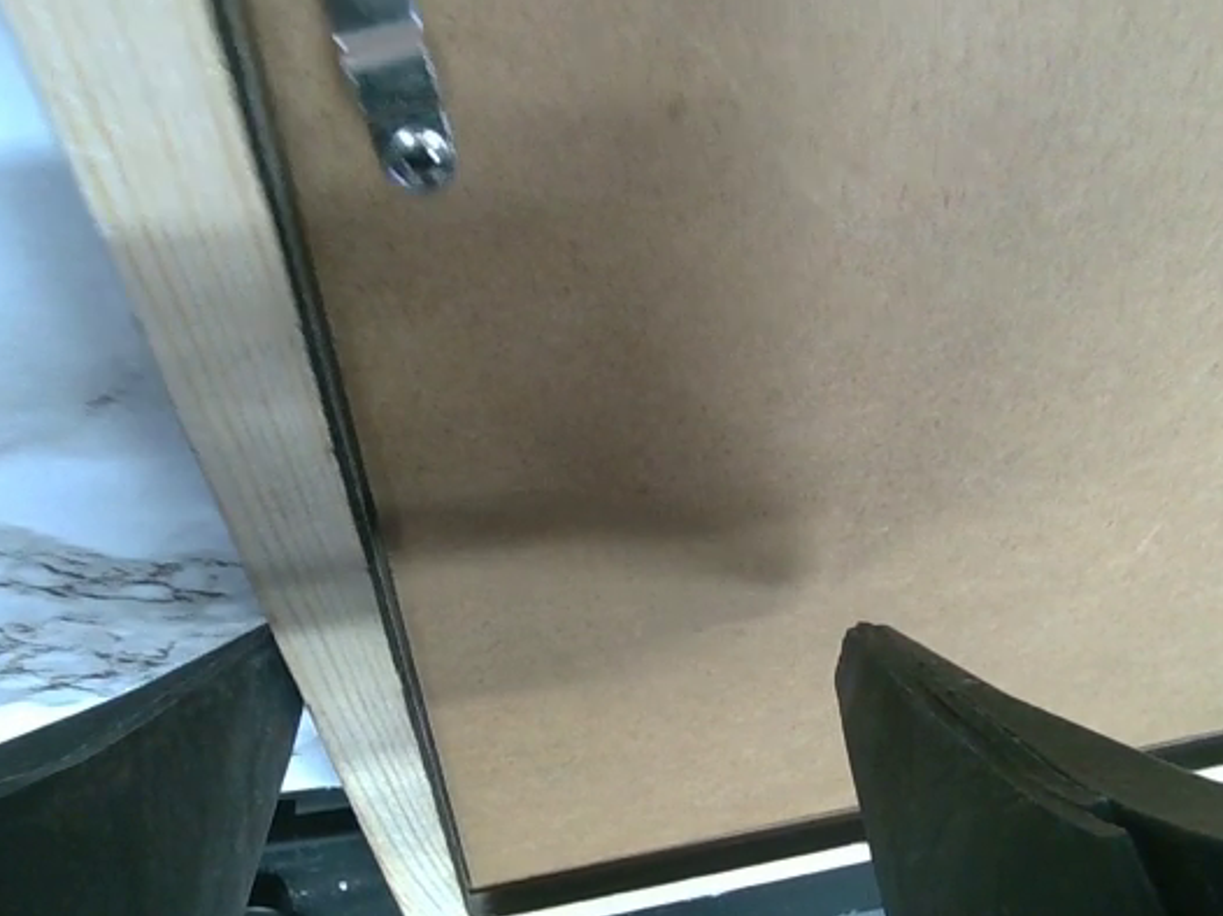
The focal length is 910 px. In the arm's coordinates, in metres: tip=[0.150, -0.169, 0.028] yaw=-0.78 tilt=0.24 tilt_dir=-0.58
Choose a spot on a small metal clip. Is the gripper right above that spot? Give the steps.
Small metal clip: at (415, 142)
Spot straight below the gripper: (561, 591)
Error right in the image ≈ -0.012 m
Error up in the image ≈ 0.078 m
Image right, in the arm's axes = (cos(yaw), sin(yaw)) = (cos(-0.78), sin(-0.78)) = (0.711, -0.703)
Image up, in the arm's axes = (-sin(yaw), cos(yaw)) = (0.703, 0.711)
Move = error right * image right + error up * image up = -0.012 * (0.711, -0.703) + 0.078 * (0.703, 0.711) = (0.046, 0.064) m
New position = tip + move = (0.150, -0.169) + (0.046, 0.064) = (0.196, -0.105) m
Distance to move = sqrt(0.046^2 + 0.064^2) = 0.079 m
Lined up (within 0.02 m)? 0.079 >= 0.02, so no
